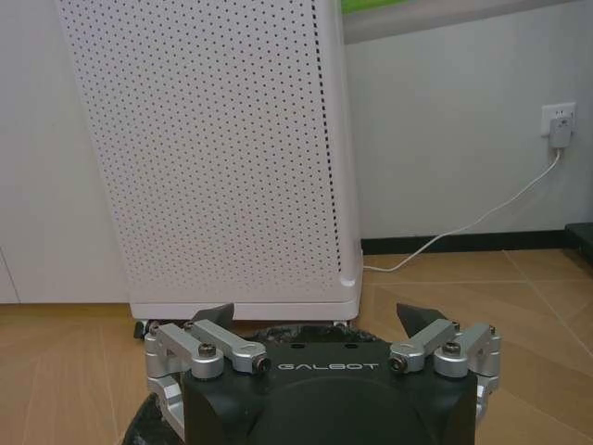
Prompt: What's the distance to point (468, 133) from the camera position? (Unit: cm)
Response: Around 109.6 cm.

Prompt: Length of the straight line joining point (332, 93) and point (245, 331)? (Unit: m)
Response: Around 0.565 m.

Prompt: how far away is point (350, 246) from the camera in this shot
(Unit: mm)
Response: Around 754 mm.

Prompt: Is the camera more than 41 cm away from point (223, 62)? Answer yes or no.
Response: Yes.

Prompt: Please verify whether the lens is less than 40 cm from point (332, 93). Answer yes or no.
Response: No.

